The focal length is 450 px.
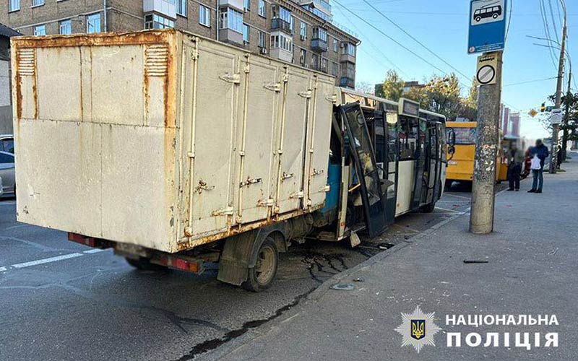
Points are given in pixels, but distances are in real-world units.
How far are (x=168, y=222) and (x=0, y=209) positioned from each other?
8.39 m

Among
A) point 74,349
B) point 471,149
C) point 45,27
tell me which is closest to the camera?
point 74,349

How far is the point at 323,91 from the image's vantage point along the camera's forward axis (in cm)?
590

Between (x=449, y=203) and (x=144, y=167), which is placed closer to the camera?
(x=144, y=167)

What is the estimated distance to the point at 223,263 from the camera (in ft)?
16.0

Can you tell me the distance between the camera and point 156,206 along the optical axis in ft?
12.5

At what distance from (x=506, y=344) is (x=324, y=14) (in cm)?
6371

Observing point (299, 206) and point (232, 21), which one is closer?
point (299, 206)

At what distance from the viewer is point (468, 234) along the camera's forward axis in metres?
8.41

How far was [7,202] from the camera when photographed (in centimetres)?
1132

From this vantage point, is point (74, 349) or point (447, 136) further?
point (447, 136)

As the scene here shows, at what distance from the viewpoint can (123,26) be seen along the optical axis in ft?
97.6

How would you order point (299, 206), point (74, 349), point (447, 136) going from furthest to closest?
point (447, 136), point (299, 206), point (74, 349)

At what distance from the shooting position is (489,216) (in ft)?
27.6

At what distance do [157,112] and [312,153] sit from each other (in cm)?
246

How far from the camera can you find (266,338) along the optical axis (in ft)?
12.8

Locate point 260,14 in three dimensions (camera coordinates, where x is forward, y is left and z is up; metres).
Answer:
(44.19, 2.82, 16.39)

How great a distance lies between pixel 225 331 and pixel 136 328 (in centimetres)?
84

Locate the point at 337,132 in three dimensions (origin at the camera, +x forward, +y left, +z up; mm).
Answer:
(6562, -716, 705)

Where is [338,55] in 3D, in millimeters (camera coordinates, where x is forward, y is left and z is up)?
(60531, -6700, 16970)

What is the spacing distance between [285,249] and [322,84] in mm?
2211

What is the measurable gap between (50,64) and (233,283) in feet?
9.42

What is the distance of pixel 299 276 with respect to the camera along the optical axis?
20.2 ft
